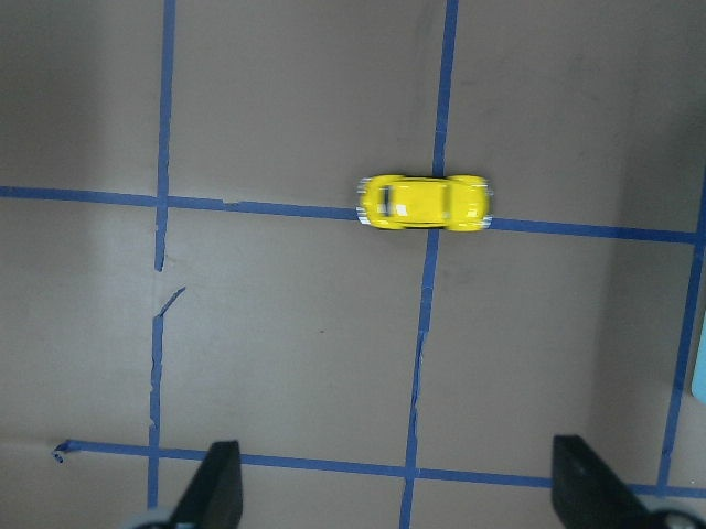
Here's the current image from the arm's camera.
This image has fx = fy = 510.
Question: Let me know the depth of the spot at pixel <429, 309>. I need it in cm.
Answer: 46.7 cm

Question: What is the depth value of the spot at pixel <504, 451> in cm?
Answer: 48.1 cm

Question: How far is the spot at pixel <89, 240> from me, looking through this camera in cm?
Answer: 46.5 cm

